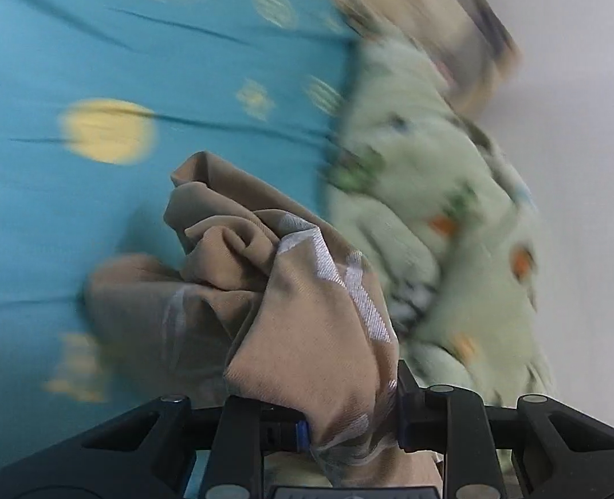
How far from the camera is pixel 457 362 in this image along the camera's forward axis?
502mm

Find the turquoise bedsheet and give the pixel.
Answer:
[65,59]

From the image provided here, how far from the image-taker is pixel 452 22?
934 mm

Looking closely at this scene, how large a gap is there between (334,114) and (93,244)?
50.3 cm

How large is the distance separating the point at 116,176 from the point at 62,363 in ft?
0.497

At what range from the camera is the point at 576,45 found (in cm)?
106.1

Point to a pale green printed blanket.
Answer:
(426, 191)

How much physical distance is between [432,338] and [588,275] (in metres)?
0.508

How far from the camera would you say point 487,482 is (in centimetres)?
5.9

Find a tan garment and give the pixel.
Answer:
(288,305)

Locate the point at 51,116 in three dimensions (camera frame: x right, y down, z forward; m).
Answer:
(-0.195, -0.101, 0.269)

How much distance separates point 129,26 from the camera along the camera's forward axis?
1.098 ft

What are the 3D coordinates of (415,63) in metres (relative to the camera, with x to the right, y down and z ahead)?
(0.193, -0.348, 0.720)

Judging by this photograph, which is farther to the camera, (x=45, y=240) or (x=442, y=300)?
(x=442, y=300)

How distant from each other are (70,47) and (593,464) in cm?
39.2

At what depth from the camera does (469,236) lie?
22.36 inches

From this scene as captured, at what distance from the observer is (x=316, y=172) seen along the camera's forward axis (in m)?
0.614

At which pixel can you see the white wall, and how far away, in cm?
[609,42], 99.9 cm

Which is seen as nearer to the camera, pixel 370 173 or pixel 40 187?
pixel 40 187

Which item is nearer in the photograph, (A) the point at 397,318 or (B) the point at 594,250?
(A) the point at 397,318

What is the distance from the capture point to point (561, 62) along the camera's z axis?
112.6 cm
